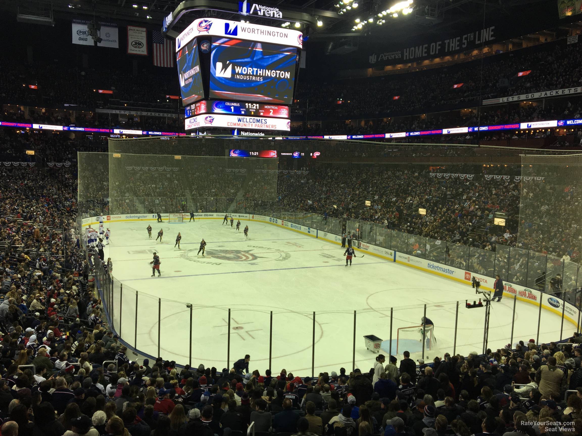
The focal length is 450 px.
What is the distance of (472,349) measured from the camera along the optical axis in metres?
11.7

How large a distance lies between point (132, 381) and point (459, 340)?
889 centimetres

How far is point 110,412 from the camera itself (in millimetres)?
4558

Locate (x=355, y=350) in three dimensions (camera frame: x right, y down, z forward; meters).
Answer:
(1.71, 3.51, 11.93)

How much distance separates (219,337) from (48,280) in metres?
5.67

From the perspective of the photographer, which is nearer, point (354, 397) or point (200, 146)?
point (354, 397)

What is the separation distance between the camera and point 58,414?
5173 mm

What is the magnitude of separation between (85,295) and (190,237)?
18.6m

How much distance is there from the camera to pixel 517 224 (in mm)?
20662

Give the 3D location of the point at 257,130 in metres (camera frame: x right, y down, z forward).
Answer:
(-1.60, -4.14, 21.08)

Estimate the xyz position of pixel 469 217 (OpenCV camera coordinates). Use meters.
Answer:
(9.23, -0.01, 23.24)

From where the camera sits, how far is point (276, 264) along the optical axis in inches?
916

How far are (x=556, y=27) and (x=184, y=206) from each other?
1180 inches

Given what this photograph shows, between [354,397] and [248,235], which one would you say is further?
[248,235]

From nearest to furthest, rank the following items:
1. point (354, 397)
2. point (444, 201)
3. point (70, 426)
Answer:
1. point (70, 426)
2. point (354, 397)
3. point (444, 201)

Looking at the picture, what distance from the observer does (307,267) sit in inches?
896

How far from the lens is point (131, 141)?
99.0 ft

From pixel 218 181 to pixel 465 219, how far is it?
1679cm

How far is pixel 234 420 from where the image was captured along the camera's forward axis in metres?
5.27

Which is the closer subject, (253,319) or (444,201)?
(253,319)

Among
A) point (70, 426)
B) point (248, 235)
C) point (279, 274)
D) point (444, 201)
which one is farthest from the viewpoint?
point (248, 235)

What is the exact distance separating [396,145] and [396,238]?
6663 mm

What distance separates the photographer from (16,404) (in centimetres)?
422
